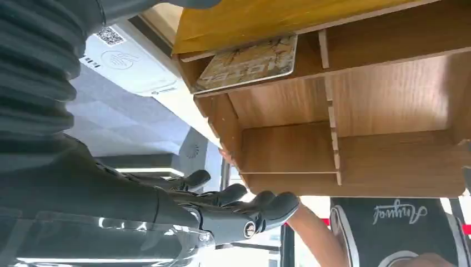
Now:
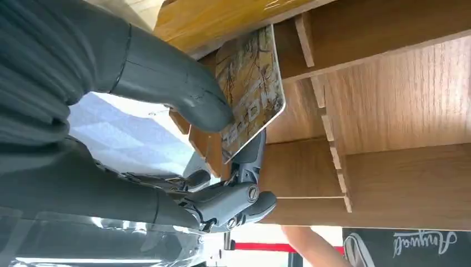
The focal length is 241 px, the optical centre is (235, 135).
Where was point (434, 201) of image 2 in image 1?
[407, 176]
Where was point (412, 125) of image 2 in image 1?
[394, 115]
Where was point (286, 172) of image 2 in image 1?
[287, 152]
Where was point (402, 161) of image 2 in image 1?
[385, 144]
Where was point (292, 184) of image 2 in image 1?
[293, 162]
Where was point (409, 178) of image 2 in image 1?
[389, 158]
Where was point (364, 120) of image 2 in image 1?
[355, 109]
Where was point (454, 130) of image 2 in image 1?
[427, 119]
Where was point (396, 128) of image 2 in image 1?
[381, 116]
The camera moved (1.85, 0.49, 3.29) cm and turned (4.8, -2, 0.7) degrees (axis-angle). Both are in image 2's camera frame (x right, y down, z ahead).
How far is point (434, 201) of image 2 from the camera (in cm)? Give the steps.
Same point in image 1: (407, 176)
Lens distortion: small
Corrected for the turn = (407, 176) rotated by (-4.8, 2, -0.7) degrees = (424, 196)
Parallax in x = 424 - 434 = -10 px
Pixels from centre = 424 - 235 = 189 px
Depth = (focal length · move right - pixels from centre · move ahead) / parallax = (241 · 1.85 - 189 · 3.29) / (-10) = (445.85 - 621.81) / (-10) = -175.96 / (-10) = 17.6 cm
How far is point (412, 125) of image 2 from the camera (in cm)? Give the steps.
Same point in image 1: (394, 115)
Lens distortion: small
Corrected for the turn = (394, 115) rotated by (-4.8, 2, -0.7) degrees = (406, 133)
Parallax in y = 133 - 125 = 8 px, too small to triangulate
Depth by eye ≈ 18.7 cm
